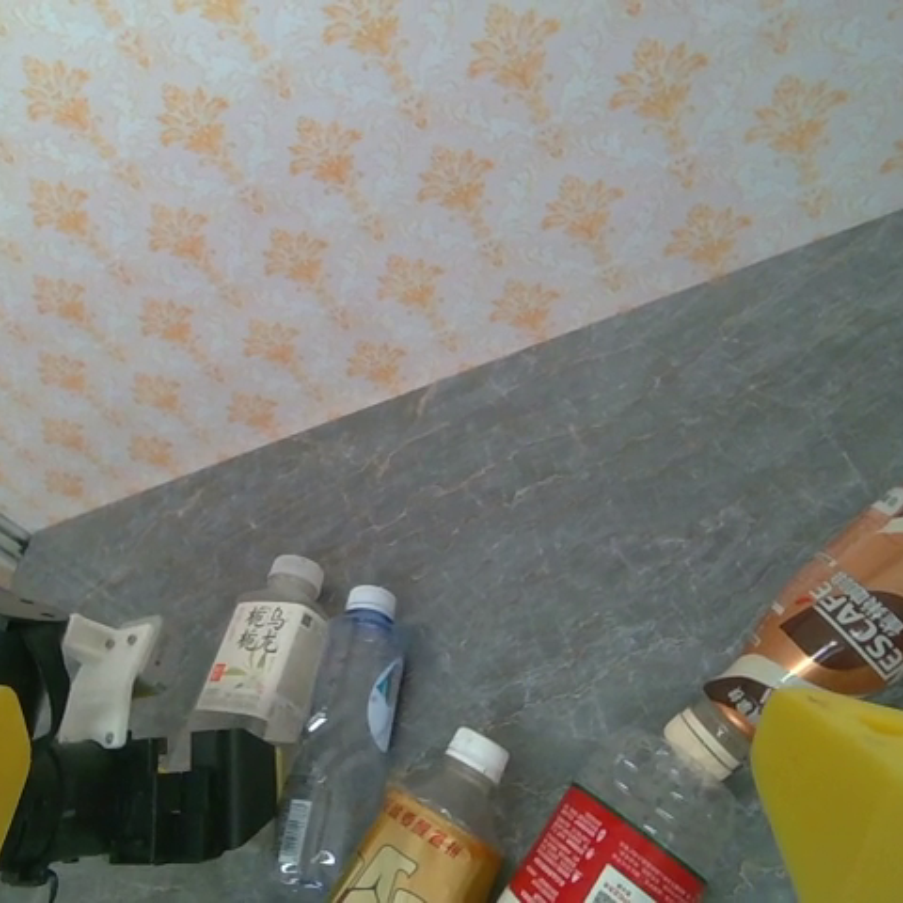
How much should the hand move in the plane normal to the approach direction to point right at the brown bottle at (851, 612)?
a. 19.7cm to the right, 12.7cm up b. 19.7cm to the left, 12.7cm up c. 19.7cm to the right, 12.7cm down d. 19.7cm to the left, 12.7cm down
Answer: c. 19.7cm to the right, 12.7cm down
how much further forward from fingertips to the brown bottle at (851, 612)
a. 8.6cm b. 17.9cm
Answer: b. 17.9cm
